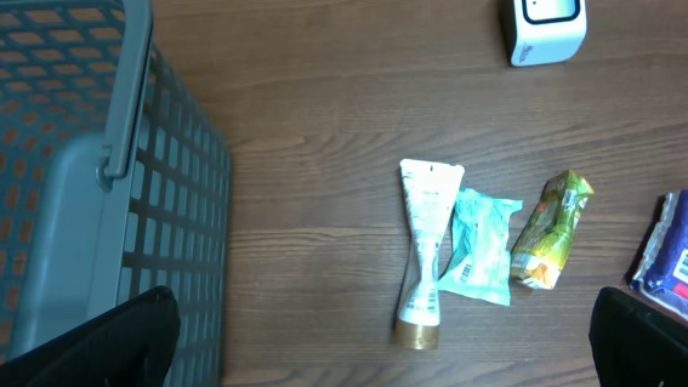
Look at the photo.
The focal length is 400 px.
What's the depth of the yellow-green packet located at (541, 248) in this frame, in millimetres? About 424 millimetres.
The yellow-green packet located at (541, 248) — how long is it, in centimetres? About 13.7 centimetres.
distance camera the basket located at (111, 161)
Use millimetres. About 227 millimetres.
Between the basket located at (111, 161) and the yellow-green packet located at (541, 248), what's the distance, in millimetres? About 396 millimetres.
